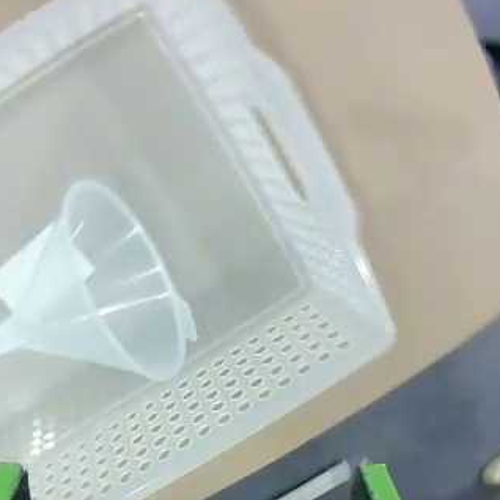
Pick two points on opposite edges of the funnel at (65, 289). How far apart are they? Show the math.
Real span ≈ 9.2 cm
Endpoints: (65, 195), (65, 357)
Span in pixels = 357 - 195 = 162 px
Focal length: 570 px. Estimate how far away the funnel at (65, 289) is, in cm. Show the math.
Depth = focal length · real span / span in pixels = 570 · 9.2 / 162 = 32.4 cm
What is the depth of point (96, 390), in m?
0.335
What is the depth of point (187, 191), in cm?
30.5
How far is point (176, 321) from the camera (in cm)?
33.0
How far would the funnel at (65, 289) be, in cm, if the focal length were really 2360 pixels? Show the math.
Depth = focal length · real span / span in pixels = 2360 · 9.2 / 162 = 134.0 cm
